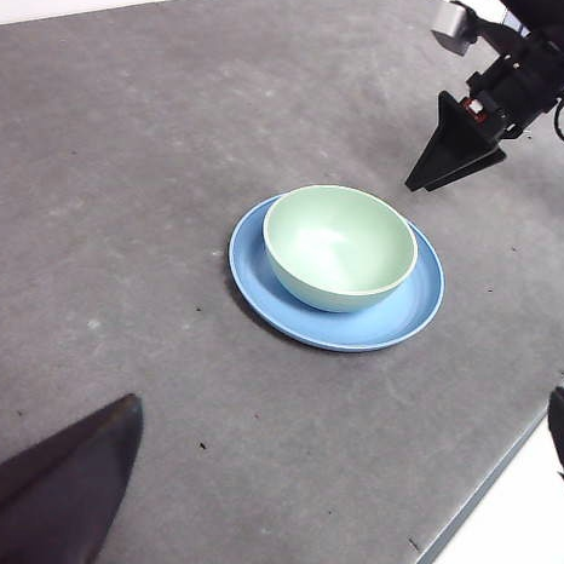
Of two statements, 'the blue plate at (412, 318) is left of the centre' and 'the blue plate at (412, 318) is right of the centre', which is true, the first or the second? The second.
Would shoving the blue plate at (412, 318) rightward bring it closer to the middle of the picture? No.
